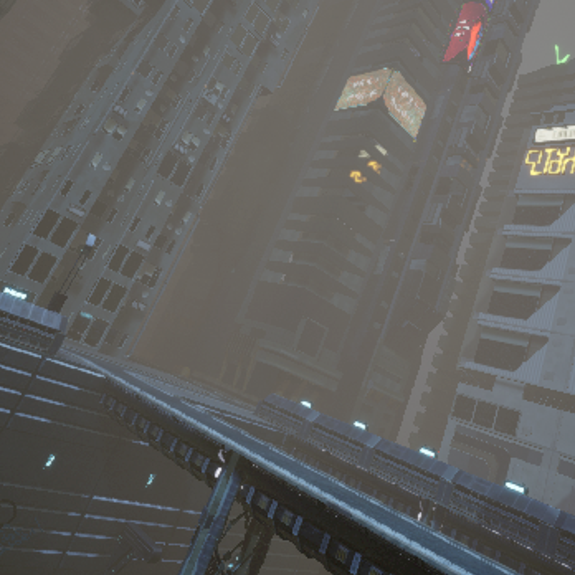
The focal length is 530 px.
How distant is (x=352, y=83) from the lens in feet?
233

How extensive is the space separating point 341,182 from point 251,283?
16591mm

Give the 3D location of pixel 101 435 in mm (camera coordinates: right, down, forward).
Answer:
(-10012, 7914, 32471)

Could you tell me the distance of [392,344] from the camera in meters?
66.2

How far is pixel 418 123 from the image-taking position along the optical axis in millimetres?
69835

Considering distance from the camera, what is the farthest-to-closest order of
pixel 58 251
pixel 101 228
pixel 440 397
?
1. pixel 440 397
2. pixel 101 228
3. pixel 58 251

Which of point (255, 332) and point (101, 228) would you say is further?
point (255, 332)

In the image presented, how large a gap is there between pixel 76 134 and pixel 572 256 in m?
51.6

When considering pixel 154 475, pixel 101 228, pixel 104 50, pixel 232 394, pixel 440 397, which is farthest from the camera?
pixel 440 397

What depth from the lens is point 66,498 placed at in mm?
31819

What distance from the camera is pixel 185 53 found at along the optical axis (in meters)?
48.6

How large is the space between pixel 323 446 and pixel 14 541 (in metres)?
18.0

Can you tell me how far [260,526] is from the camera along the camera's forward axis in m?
23.7

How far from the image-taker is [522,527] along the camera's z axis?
26.9m

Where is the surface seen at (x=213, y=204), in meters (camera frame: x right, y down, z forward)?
(-9.30, -11.19, 70.18)

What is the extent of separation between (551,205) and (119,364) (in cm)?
5071

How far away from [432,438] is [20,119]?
217 feet

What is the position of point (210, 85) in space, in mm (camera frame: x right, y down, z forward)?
(-7113, -19150, 49076)

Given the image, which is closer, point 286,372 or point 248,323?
point 286,372

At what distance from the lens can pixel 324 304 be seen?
6249 centimetres

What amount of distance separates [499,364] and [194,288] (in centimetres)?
3852

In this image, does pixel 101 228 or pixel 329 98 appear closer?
pixel 101 228

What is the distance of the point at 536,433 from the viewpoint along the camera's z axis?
52.5m
